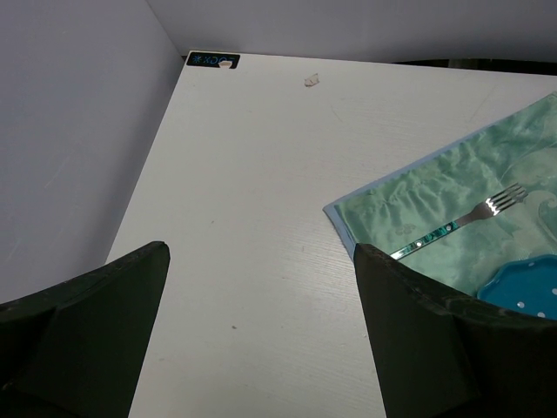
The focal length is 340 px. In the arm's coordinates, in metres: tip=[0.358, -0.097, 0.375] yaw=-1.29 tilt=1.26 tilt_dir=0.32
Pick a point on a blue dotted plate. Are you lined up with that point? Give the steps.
Blue dotted plate: at (523, 286)
Spot straight below the gripper: (307, 317)
Error right in the image ≈ 0.280 m
Error up in the image ≈ 0.033 m
Image right, in the arm's axes = (cos(yaw), sin(yaw)) = (cos(-1.29), sin(-1.29)) = (0.277, -0.961)
Image up, in the arm's axes = (-sin(yaw), cos(yaw)) = (0.961, 0.277)
Move = error right × image right + error up × image up = 0.280 × (0.277, -0.961) + 0.033 × (0.961, 0.277) = (0.109, -0.260) m
Goal = tip + move = (0.358, -0.097) + (0.109, -0.260) = (0.467, -0.357) m
Distance to move = √(0.109² + (-0.260)²) = 0.282 m
Lined up (within 0.02 m)? 0.282 ≥ 0.02, so no
